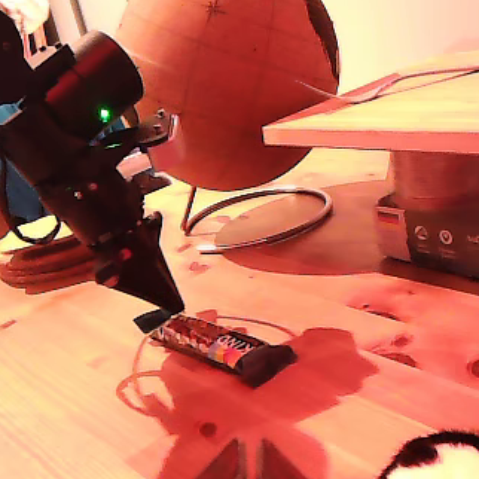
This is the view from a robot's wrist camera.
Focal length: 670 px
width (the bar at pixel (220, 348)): 1.3 in
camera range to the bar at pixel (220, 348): 20.8 in
